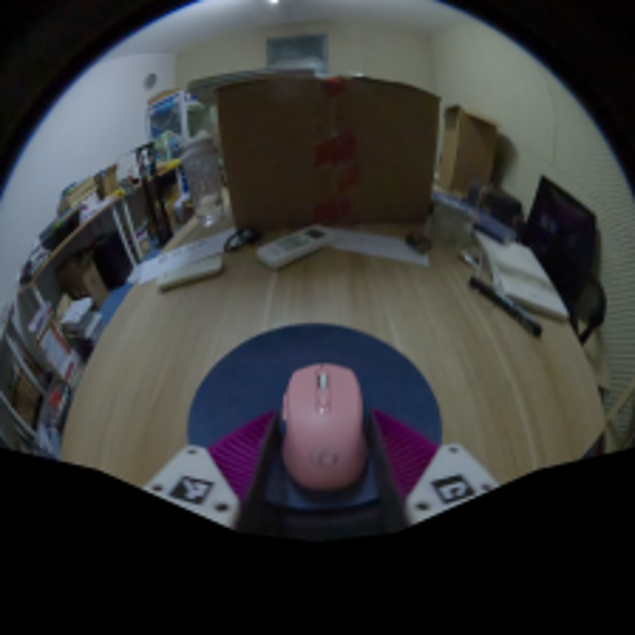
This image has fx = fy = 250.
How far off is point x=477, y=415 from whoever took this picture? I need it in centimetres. Around 18.9 centimetres.
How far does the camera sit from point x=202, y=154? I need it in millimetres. 405 millimetres, roughly.
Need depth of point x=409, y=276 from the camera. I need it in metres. Looks like 0.349 metres.
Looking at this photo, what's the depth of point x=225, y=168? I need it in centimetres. 36.3 centimetres, roughly.
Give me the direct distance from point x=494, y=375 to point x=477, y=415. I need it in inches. Best guess: 2.3 inches.
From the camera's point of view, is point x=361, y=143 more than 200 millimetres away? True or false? True
